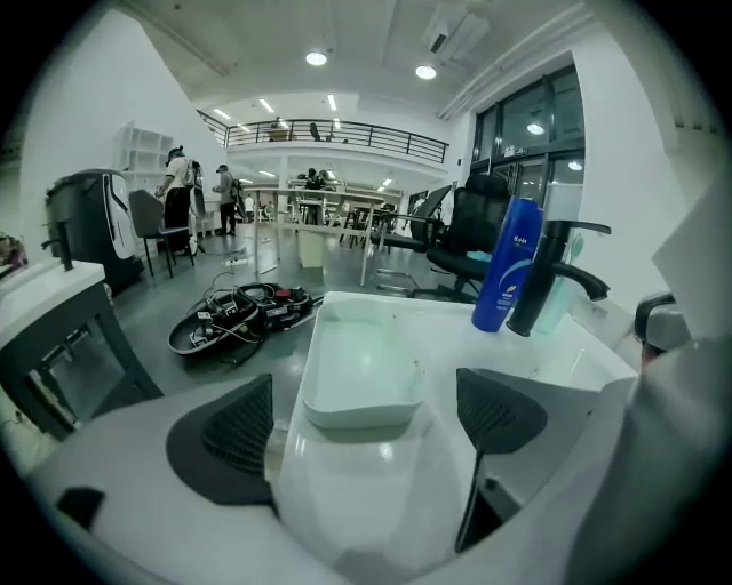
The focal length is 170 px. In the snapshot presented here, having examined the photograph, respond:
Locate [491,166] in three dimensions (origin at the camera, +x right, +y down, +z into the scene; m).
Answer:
(3.049, -3.052, 3.130)

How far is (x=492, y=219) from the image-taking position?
1.107 m

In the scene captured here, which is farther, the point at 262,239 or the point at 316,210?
the point at 316,210

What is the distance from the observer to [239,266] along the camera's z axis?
4.946 feet

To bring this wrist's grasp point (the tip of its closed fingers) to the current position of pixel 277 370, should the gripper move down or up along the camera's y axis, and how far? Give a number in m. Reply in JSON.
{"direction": "down", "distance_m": 0.263}

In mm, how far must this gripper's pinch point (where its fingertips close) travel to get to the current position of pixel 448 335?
131

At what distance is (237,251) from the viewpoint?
192.5 centimetres

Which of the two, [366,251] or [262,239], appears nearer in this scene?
[366,251]

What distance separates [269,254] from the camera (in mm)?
2005

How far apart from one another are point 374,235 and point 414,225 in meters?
0.462

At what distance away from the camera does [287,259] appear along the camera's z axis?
188.7 cm

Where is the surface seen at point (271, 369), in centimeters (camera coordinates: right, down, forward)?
(-37.4, 31.3, 59.6)

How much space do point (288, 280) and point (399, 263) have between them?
1585 mm

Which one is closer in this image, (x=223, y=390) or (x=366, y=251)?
(x=223, y=390)

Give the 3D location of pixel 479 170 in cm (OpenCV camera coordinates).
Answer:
(303.9, -322.5, 359.4)

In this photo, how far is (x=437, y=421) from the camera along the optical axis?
84 millimetres

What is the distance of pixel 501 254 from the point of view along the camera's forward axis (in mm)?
175

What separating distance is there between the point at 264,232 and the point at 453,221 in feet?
11.328

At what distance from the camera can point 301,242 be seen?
1.628 m

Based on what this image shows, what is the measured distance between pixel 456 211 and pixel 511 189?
307.8 cm

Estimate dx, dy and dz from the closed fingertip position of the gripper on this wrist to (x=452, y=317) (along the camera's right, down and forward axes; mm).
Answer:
(117, -14, 125)

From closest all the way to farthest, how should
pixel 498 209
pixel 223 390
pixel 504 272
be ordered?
pixel 504 272
pixel 223 390
pixel 498 209

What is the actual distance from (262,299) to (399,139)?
607.9 cm

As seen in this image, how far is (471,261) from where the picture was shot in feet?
3.362

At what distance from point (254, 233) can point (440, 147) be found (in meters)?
6.223

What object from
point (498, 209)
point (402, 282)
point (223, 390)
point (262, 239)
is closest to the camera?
point (223, 390)

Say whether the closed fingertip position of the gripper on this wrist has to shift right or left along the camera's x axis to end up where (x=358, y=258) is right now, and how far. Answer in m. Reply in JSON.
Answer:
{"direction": "left", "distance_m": 0.117}
